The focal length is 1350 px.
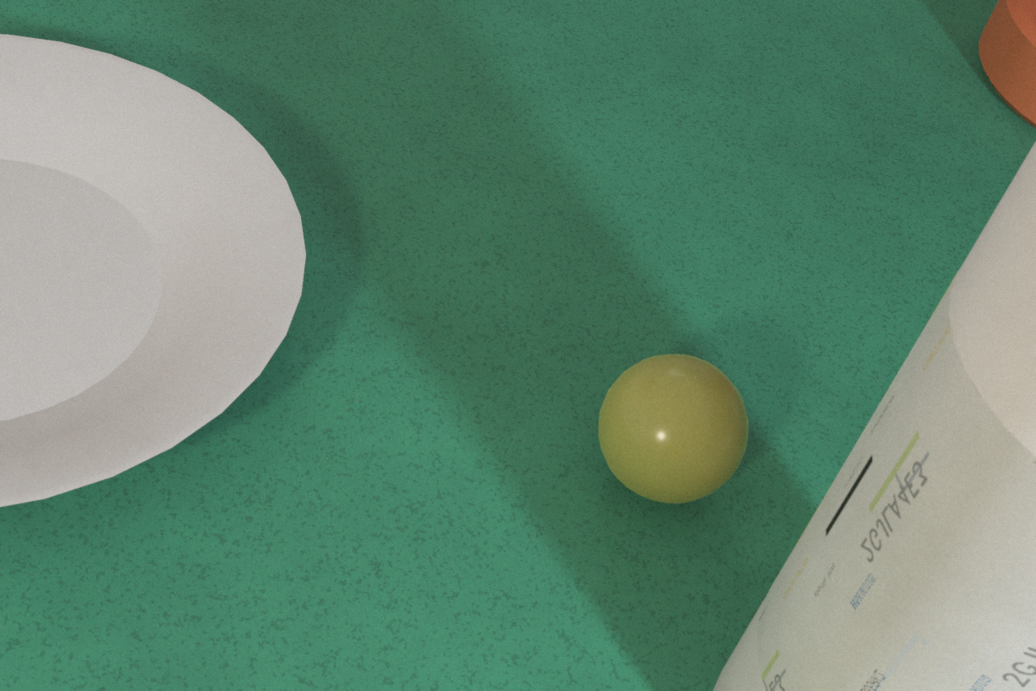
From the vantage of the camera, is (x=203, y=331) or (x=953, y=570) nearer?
(x=953, y=570)

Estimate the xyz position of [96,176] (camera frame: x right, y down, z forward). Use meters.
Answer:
(-0.136, -0.055, 0.435)

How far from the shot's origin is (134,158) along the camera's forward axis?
1.437 feet

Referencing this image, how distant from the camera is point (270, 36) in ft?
1.68

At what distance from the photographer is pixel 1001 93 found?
577 millimetres

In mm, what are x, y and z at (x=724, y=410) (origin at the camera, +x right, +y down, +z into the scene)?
(57, 18, 370)

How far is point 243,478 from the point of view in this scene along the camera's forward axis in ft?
1.22

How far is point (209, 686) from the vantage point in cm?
32.9

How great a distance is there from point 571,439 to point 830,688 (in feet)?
0.45

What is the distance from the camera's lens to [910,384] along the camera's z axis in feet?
0.84

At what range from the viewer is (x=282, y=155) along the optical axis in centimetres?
46.7

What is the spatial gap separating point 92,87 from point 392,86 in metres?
0.11

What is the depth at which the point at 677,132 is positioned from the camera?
20.51 inches

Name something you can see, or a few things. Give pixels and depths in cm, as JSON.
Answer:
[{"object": "ball", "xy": [672, 428], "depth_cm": 36.5}]

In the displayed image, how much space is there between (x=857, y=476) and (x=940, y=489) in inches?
1.22

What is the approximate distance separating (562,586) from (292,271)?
0.401 ft

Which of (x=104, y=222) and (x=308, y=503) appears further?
(x=104, y=222)

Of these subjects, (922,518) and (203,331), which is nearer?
(922,518)
